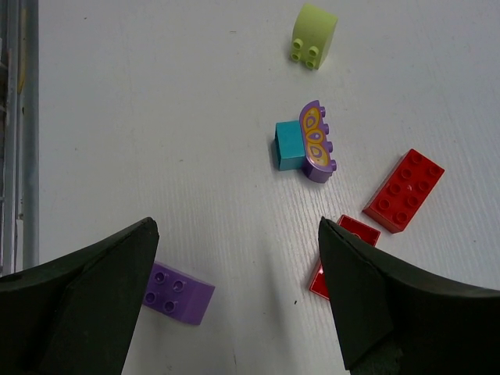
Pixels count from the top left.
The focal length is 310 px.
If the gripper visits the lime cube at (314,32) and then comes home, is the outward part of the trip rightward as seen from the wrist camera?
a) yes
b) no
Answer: a
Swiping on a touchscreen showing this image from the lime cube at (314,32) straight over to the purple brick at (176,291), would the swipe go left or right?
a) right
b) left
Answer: b
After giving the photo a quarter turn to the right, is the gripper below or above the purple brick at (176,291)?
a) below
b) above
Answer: a
